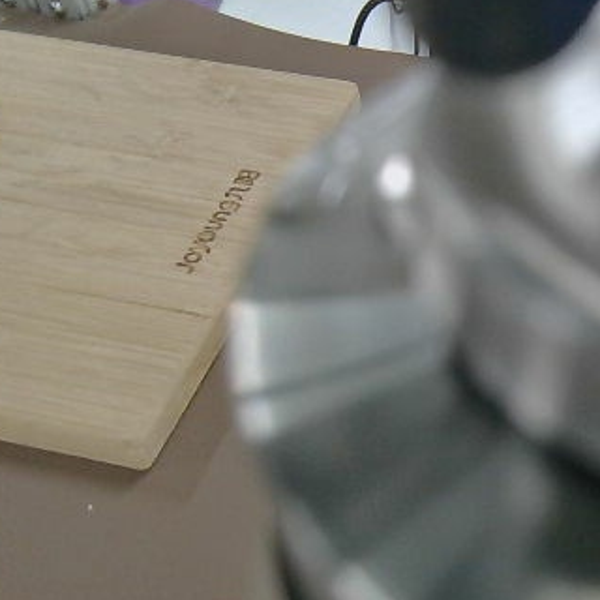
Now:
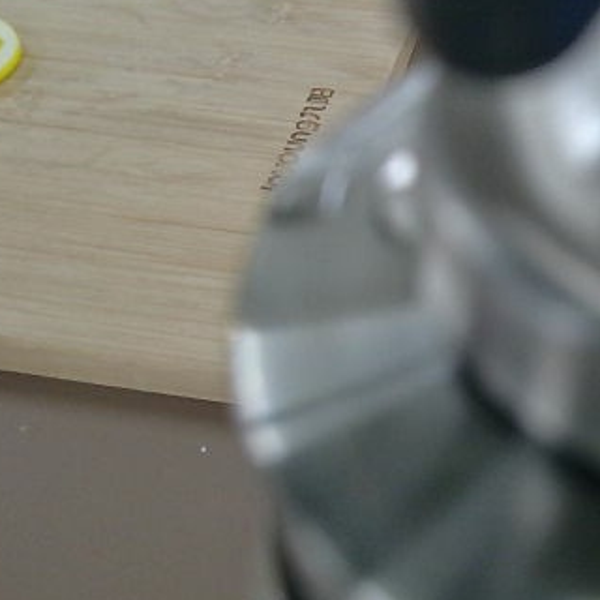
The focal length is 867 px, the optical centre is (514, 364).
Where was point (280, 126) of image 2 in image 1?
[204, 205]
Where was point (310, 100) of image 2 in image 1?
[236, 181]
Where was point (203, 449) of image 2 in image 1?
[90, 506]
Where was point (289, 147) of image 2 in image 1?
[209, 226]
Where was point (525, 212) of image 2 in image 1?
moved
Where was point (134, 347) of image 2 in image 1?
[36, 411]
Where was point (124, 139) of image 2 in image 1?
[61, 212]
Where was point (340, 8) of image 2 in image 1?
[280, 92]
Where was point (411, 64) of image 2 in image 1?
hidden
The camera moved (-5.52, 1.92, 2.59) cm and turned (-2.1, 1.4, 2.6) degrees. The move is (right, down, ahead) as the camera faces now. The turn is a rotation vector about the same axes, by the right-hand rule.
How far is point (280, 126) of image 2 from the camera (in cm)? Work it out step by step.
In image 1: (204, 205)
Lens distortion: small
With the camera's turn undone = (204, 205) rotated by (2.1, -1.4, -2.6) degrees = (170, 185)
Shift in x = 170 - 280 = -110 px
Pixels from centre = 170 - 514 = -344 px
Depth = (focal length × move right - pixels from centre × move ahead) / shift = (867 × (-5.52) - (-344) × 2.59) / (-110) = (-4785.84 - (-890.96)) / (-110) = -3894.88 / (-110) = 35.4 cm
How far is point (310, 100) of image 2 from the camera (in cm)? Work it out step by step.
In image 1: (236, 181)
Lens distortion: small
With the camera's turn undone = (236, 181) rotated by (2.1, -1.4, -2.6) degrees = (201, 159)
Shift in x = 201 - 310 = -109 px
Pixels from centre = 201 - 514 = -313 px
Depth = (focal length × move right - pixels from centre × move ahead) / shift = (867 × (-5.52) - (-313) × 2.59) / (-109) = (-4785.84 - (-810.67)) / (-109) = -3975.17 / (-109) = 36.5 cm
